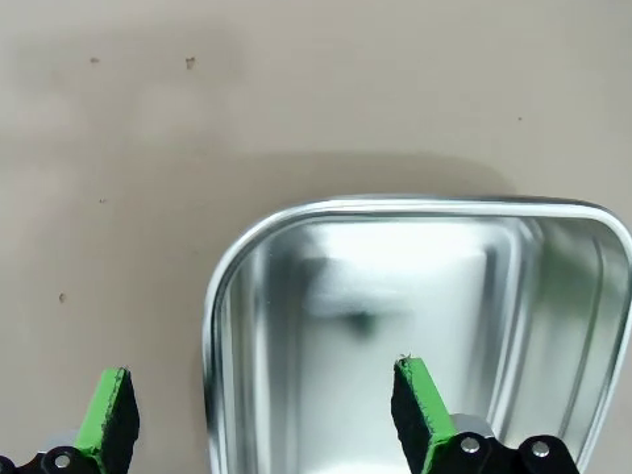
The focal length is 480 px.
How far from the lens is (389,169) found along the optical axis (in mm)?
162

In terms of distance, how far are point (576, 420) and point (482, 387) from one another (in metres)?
0.04

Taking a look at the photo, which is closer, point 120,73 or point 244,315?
point 120,73

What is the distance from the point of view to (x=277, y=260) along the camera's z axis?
0.537ft

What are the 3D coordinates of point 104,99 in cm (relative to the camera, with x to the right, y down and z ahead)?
(-6.9, -4.6, 14.3)

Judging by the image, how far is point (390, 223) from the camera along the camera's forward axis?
0.17 metres

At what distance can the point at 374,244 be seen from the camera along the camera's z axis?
167 mm

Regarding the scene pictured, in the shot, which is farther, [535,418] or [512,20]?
[535,418]

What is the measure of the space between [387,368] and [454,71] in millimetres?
113

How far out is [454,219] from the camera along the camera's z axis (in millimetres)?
168

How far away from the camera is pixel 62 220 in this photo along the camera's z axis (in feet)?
0.49

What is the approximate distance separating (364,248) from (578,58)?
11.6cm

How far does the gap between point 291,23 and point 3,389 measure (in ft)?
0.59

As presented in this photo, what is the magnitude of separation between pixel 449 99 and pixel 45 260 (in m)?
0.15

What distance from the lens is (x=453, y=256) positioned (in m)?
0.17

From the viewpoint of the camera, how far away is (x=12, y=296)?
0.15 meters

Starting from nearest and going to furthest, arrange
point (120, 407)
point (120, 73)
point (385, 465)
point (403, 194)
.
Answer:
point (120, 407) → point (120, 73) → point (403, 194) → point (385, 465)

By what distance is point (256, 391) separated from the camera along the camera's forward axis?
0.17 meters

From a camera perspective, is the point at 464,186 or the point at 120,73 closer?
the point at 120,73

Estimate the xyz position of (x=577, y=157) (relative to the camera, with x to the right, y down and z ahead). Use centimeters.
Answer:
(10.5, -3.2, 17.0)

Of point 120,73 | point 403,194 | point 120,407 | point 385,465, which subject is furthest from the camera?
point 385,465

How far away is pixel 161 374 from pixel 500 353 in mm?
136

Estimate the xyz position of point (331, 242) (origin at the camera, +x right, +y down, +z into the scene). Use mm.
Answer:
(5, 2, 165)
